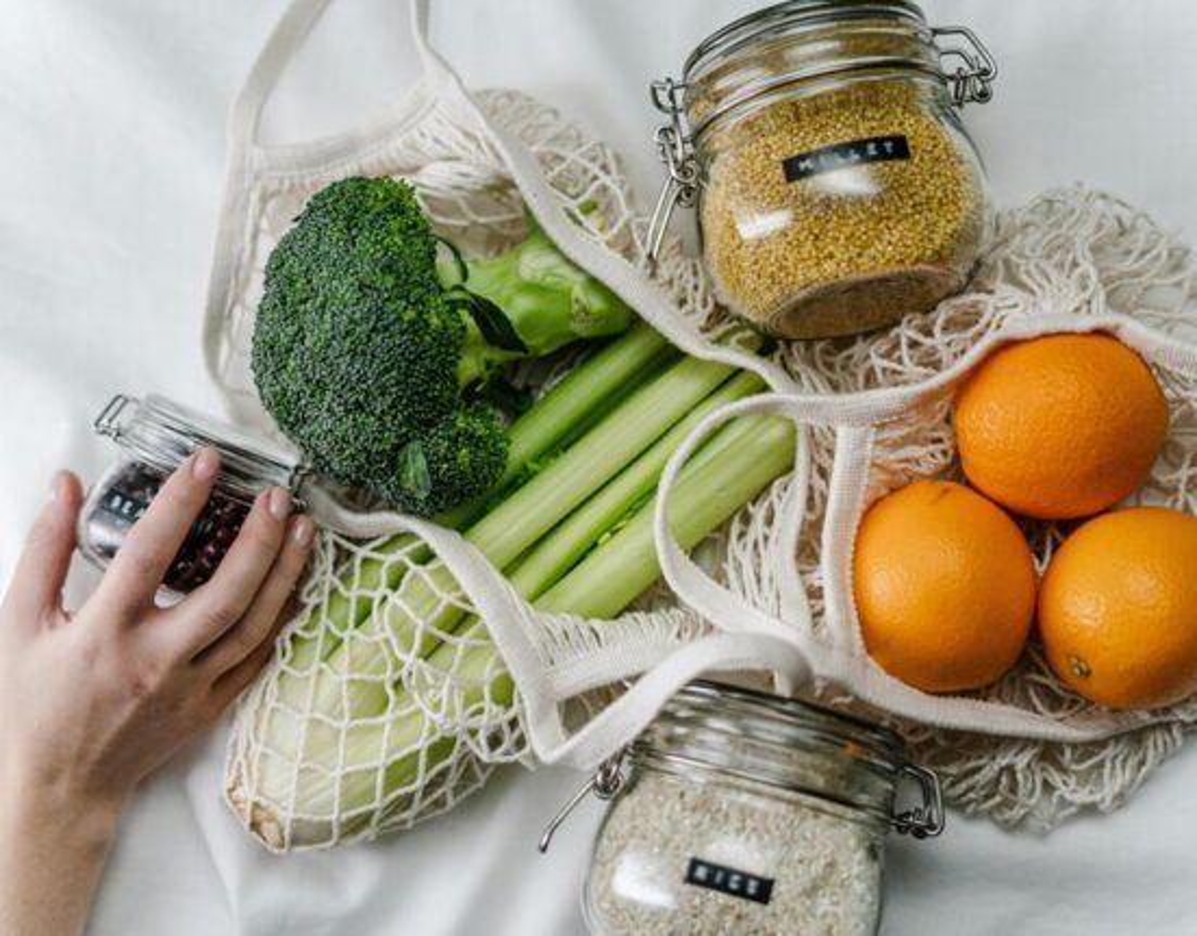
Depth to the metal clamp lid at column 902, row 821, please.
About 75.6 cm.

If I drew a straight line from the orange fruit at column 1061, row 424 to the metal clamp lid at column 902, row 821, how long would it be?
It's about 15.5 cm.

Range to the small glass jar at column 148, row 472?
Estimated at 78.7 cm.

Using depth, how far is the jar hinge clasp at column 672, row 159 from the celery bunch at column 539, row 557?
The distance is about 15.7 cm.

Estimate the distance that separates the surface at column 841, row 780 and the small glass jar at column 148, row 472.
It's about 28.1 cm.

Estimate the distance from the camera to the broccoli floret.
The camera is 74.7 cm from the broccoli floret.

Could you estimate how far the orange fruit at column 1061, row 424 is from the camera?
Roughly 72.6 cm.

